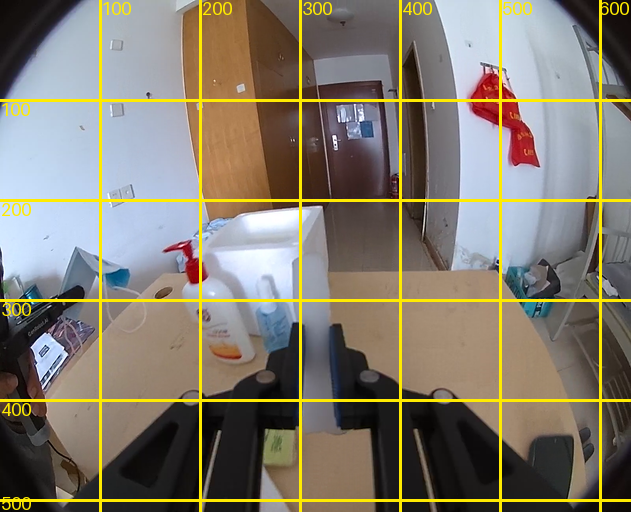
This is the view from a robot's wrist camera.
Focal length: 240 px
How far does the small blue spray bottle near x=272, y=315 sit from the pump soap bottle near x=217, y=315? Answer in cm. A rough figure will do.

About 7 centimeters, straight-line.

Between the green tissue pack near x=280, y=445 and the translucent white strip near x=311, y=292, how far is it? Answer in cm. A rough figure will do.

Somewhere around 19 centimeters.

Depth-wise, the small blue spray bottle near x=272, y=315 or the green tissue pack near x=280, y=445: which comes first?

It looks like the green tissue pack is nearer.

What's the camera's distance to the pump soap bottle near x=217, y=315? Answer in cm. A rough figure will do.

Somewhere near 29 centimeters.

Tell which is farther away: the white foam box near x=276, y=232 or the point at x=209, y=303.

I think the white foam box near x=276, y=232.

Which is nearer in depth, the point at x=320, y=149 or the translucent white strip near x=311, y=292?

Looks like the translucent white strip near x=311, y=292.

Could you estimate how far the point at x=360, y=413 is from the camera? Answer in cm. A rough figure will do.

Approximately 7 centimeters.

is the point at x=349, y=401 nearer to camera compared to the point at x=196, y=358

Yes.

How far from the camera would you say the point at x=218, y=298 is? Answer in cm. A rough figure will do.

The depth is 28 centimeters.

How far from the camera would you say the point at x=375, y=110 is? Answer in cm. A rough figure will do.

Roughly 314 centimeters from the viewpoint.

